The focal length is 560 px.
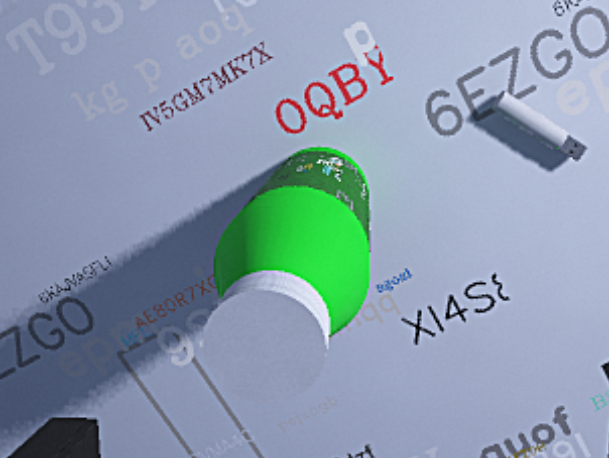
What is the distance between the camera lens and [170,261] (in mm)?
313

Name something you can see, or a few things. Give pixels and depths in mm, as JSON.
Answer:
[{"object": "bottle", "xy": [277, 307], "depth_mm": 132}, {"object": "plug", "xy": [537, 126], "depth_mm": 259}]

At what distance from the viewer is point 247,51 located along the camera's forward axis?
0.28 m

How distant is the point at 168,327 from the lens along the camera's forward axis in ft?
1.06

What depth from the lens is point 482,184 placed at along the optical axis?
281 millimetres

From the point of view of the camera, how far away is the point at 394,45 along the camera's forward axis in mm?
268
